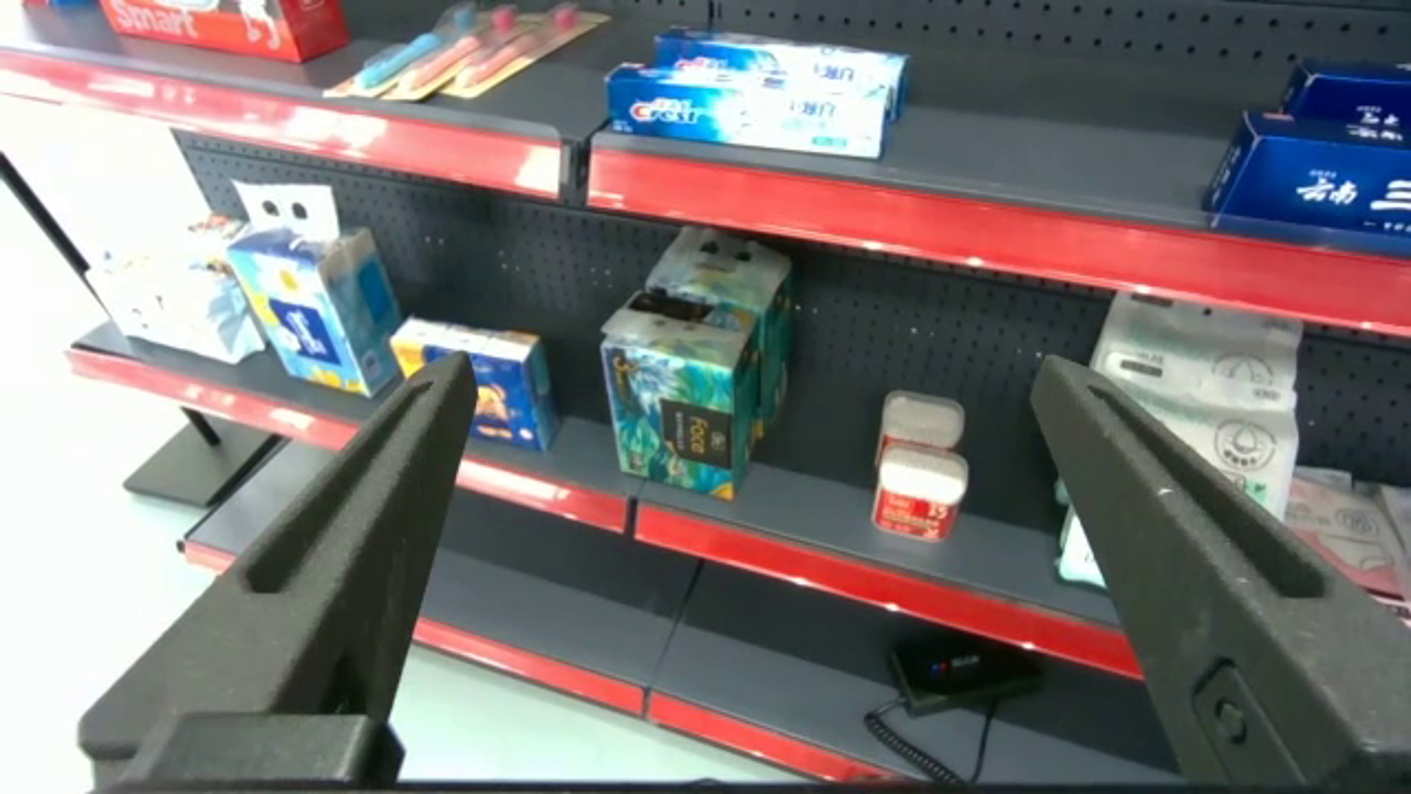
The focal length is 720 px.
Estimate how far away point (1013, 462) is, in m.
0.805
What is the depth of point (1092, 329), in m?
0.757
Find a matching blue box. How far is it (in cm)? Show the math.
Pixel: (1315, 175)
Edges: (1306, 240), (1320, 122)
Size in pixels = sqrt((1320 - 1306)^2 + (240 - 122)^2) = 119 px
Actual size: about 6.2 cm
Depth = focal length * actual size / size in pixels = 720 * 6.2 / 119 = 37.5 cm
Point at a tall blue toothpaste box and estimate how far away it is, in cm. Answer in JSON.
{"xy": [834, 67], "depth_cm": 52.1}
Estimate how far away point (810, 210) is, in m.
0.475
